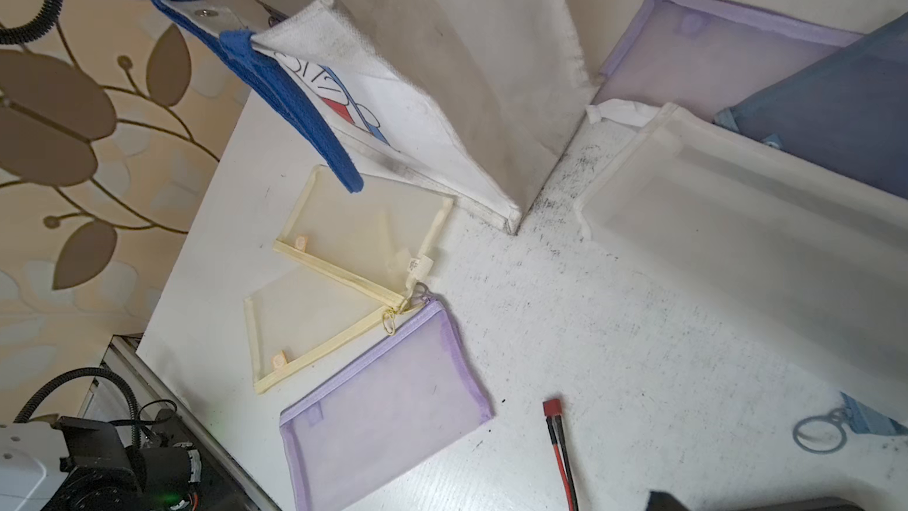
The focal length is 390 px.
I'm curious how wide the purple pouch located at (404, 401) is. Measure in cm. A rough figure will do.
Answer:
approximately 12 cm
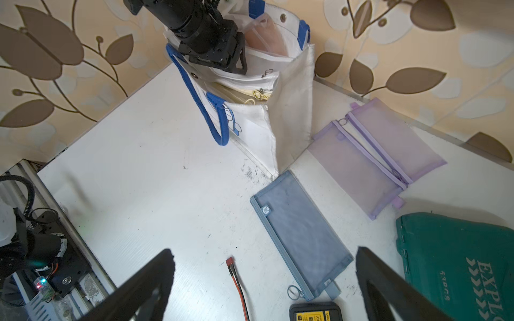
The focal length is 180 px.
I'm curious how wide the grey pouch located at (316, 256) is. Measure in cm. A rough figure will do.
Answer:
approximately 12 cm
